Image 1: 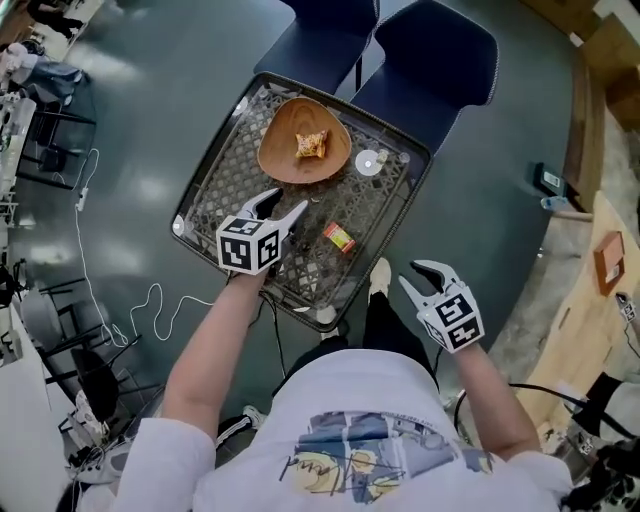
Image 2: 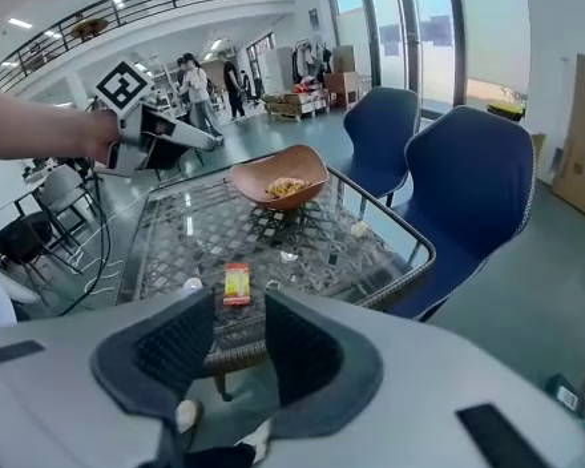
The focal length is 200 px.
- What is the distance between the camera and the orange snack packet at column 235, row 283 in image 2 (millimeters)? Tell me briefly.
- Roughly 340 millimeters.
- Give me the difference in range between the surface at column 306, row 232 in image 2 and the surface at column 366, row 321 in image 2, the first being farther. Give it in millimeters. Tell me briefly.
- 368 millimeters.
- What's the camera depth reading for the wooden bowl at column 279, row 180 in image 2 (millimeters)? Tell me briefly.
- Around 490 millimeters.
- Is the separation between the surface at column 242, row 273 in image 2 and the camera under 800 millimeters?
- Yes
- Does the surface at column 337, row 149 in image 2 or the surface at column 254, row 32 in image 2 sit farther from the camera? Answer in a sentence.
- It's the surface at column 254, row 32 in image 2.
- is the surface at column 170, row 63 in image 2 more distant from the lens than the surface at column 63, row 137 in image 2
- Yes
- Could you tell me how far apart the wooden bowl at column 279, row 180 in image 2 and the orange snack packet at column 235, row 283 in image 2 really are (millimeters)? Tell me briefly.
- About 276 millimeters apart.
